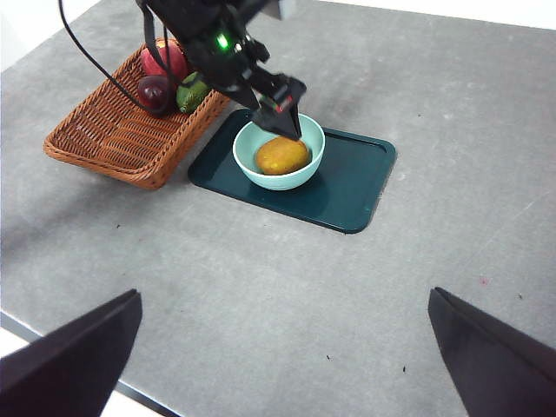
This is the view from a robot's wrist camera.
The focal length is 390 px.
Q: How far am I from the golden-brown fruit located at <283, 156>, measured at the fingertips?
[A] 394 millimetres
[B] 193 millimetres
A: A
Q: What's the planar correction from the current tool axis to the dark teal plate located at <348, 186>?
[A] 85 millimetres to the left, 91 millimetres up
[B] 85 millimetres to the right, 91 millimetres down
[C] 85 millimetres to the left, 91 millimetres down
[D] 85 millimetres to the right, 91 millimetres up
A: B
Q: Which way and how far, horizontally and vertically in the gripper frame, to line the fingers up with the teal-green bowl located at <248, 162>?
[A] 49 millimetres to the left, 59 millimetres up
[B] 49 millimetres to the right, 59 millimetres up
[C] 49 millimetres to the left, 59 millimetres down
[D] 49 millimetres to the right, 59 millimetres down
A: C
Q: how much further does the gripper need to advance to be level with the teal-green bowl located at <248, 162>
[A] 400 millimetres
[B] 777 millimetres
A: A
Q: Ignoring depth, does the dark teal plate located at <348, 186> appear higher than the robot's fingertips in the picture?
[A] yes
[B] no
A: A
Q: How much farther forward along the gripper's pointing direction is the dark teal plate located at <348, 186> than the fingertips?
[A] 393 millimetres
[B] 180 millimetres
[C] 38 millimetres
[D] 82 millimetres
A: A
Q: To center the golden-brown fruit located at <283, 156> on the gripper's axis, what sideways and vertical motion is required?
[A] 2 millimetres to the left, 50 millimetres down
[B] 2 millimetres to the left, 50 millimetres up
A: A
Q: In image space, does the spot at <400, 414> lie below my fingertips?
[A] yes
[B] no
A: A
